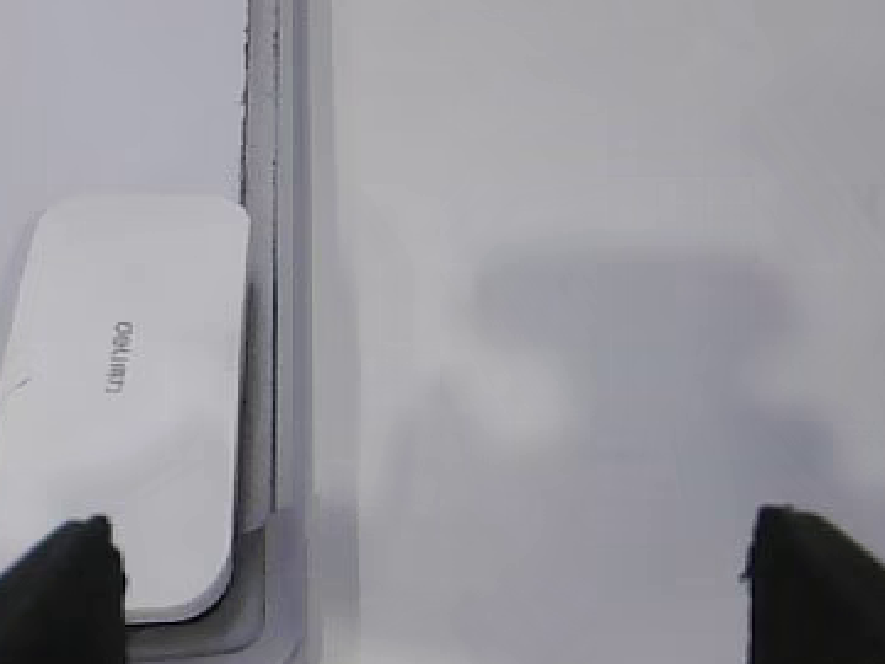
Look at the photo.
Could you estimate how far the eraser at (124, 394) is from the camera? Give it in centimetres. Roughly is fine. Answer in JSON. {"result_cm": 31}
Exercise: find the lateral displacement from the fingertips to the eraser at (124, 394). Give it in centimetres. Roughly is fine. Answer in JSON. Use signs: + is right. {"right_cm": -8}
